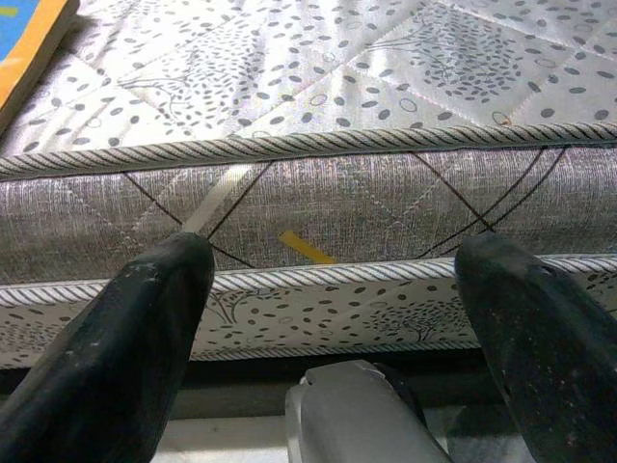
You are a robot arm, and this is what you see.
What distance is there between the point at column 9, row 44 and the point at column 250, row 294 in millimeters?
=> 215
Report the depth value at the point at column 250, row 294. Use millimeters.
=> 232
camera to the point at column 9, row 44 longer than camera to the point at column 573, row 302?
=> Yes
How far into the scene is the point at column 431, row 195, counting from the camera in millimeters?
=> 191
the depth at the point at column 542, row 345 in millimeters?
=> 65
Depth reading at the point at column 376, row 159 in millimeters?
=> 187
How far do you reckon the point at column 542, row 345 is from the point at column 364, row 205 in millimeters?
=> 133
From this vantage point, how far off is the point at column 364, row 205 in millimeters?
=> 194
